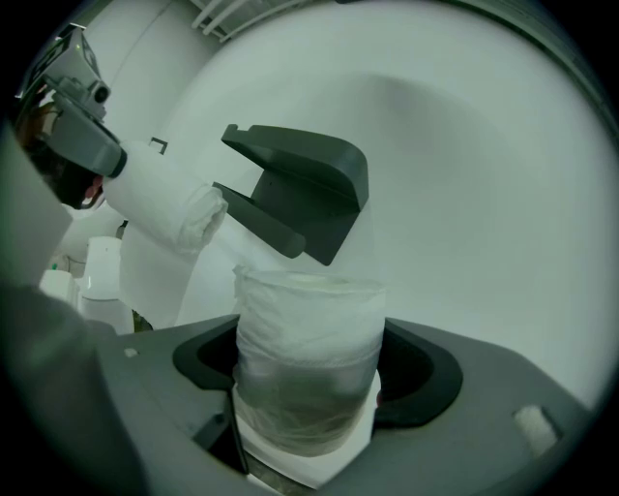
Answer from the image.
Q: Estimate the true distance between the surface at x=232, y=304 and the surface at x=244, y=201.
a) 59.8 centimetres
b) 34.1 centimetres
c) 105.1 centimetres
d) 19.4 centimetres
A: d
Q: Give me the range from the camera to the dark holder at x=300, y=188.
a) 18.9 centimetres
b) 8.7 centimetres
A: a
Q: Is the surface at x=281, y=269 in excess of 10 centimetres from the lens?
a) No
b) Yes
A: b
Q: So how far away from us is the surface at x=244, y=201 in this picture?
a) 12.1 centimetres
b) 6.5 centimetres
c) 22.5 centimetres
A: a
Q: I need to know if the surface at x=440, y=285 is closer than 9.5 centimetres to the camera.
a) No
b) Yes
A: a
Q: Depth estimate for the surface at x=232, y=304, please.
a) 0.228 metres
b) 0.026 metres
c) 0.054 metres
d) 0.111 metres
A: a
